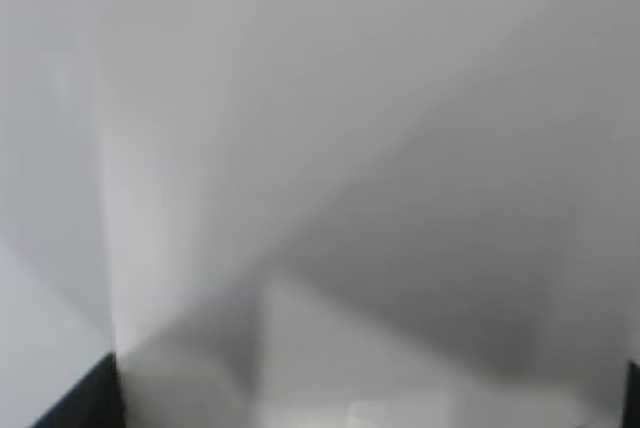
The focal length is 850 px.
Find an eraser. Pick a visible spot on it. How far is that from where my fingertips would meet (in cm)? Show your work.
Where the fingertips would meet: pixel (366, 404), depth ≈ 12.1 cm
Eraser: pixel (371, 189), depth ≈ 9.6 cm
Ahead = object depth - fingertip depth = 9.6 - 12.1 = -2.5 cm
Right of the fingertips ≈ 0.1 cm
Down from the fingertips ≈ -3.0 cm
Distance = √(ahead² + right² + down²) = √((-2.5)² + 0.1² + (-3.0)²) = 3.9 cm
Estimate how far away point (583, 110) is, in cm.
9.2
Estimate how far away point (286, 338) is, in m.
0.10
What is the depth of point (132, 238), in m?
0.10
